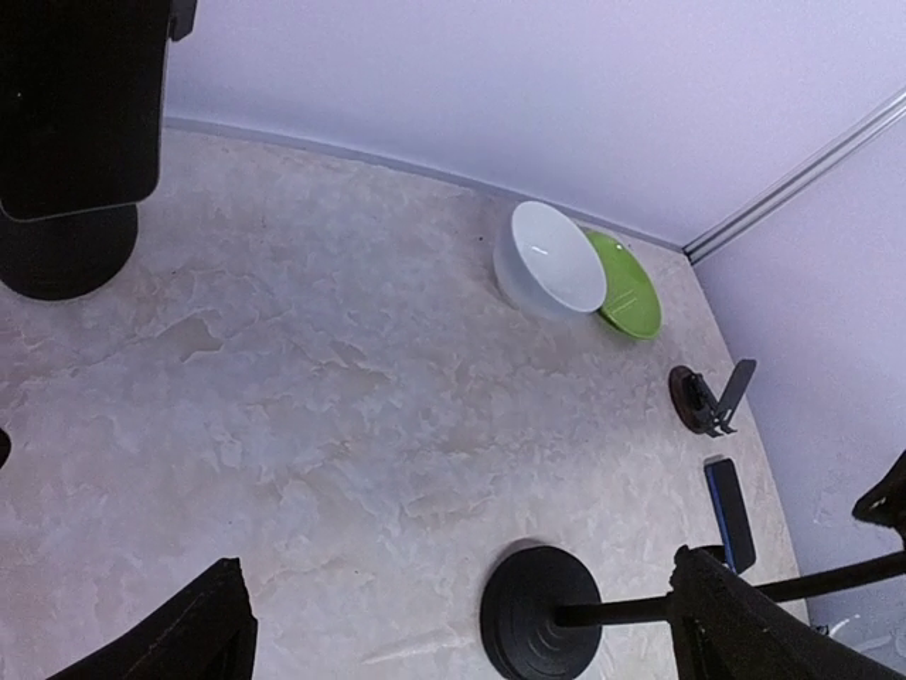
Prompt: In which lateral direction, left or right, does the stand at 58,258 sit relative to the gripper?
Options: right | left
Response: left

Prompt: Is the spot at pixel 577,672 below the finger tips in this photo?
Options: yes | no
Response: yes

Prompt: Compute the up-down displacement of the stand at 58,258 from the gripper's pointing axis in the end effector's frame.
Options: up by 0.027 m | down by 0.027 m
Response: up by 0.027 m

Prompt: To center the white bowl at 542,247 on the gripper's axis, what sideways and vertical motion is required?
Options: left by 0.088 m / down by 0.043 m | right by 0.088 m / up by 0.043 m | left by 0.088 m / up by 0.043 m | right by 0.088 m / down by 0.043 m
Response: right by 0.088 m / down by 0.043 m

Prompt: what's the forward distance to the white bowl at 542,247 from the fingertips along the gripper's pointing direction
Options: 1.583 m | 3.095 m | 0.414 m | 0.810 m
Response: 0.414 m

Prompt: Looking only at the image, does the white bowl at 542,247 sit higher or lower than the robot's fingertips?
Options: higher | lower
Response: higher

